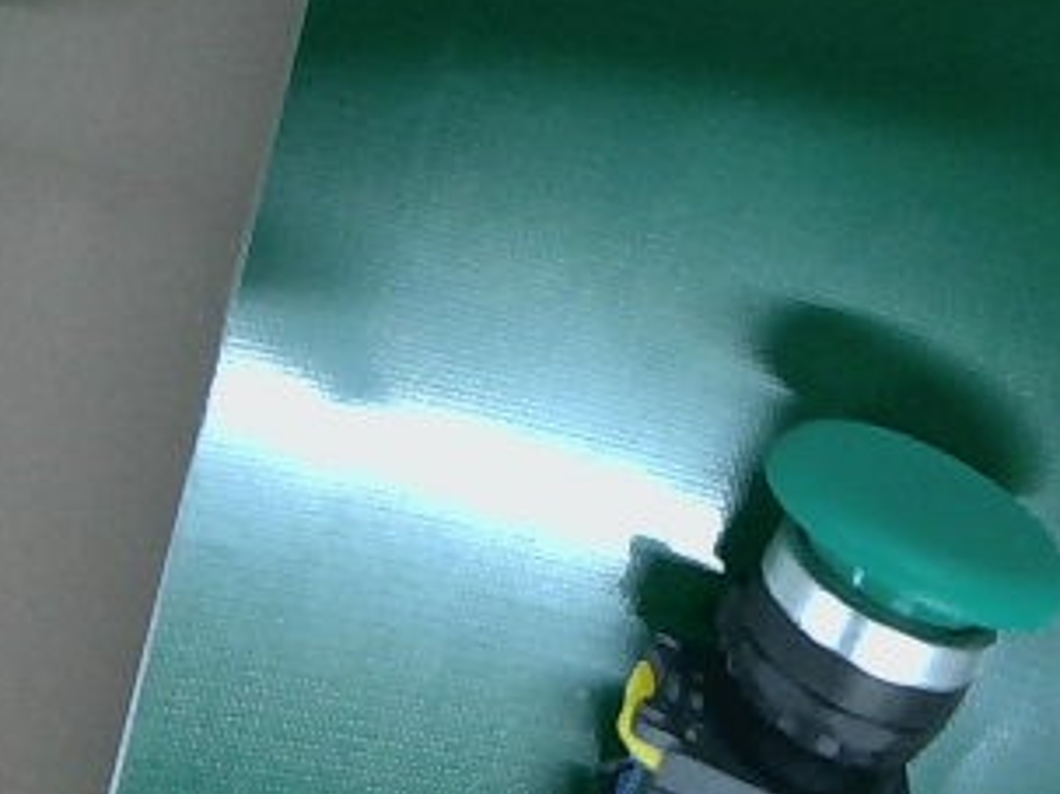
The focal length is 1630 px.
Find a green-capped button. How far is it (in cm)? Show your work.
Pixel: (914, 529)
Edge pixels: (771, 450), (1059, 614)
Apparent size = √((1059 - 771)² + (614 - 450)²) = 331 px
Real size ≈ 3.9 cm
Depth = focal length × real size / apparent size = 1630 × 3.9 / 331 = 19.2 cm
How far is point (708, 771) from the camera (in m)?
0.183
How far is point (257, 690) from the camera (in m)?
0.211
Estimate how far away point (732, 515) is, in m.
0.207
